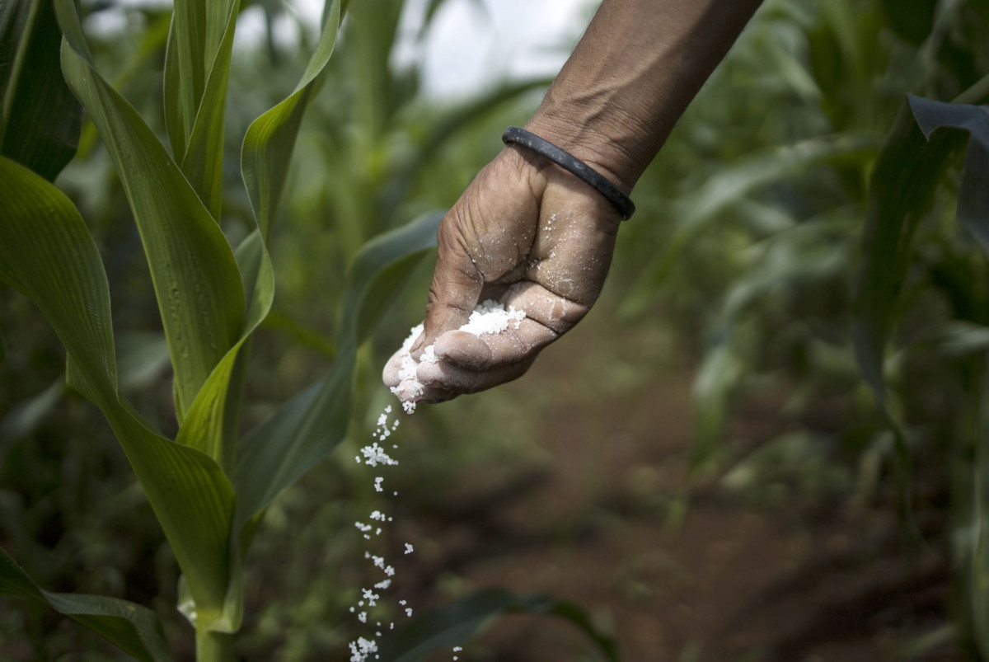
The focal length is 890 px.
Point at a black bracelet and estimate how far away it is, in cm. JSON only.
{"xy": [573, 167], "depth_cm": 40.1}
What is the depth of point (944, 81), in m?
0.554
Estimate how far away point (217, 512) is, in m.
0.416
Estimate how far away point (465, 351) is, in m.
0.389
